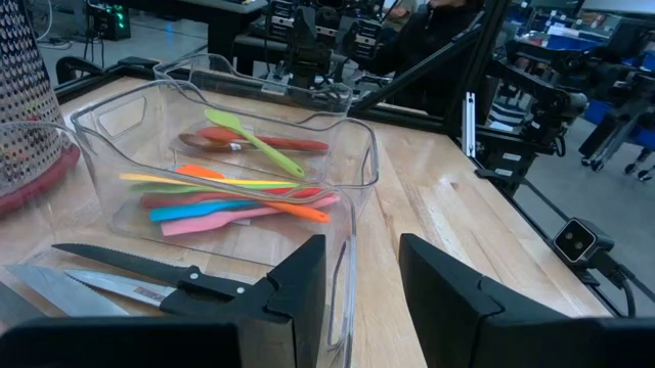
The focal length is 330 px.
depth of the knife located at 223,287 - 25.4 centimeters.
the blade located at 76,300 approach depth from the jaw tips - 8.9 centimeters.
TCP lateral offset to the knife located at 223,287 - 9.2 centimeters to the left.
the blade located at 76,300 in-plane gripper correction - 18.5 centimeters to the left, 9.5 centimeters down.
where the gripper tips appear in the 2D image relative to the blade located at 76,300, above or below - Above.
